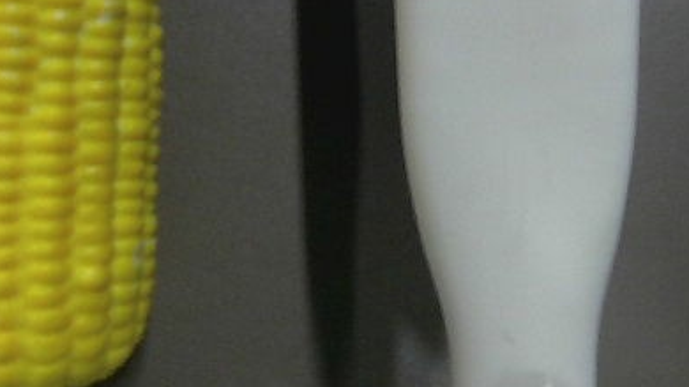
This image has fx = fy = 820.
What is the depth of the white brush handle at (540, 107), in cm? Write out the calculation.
Physical span ≈ 3.5 cm
Edges: (401, 107), (633, 107)
Span in pixels = 633 - 401 = 232 px
Depth = focal length · physical span / span in pixels = 820 · 3.5 / 232 = 12.4 cm
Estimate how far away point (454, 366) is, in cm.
13.0
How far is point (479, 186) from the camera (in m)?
0.122
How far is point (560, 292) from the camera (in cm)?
12.4
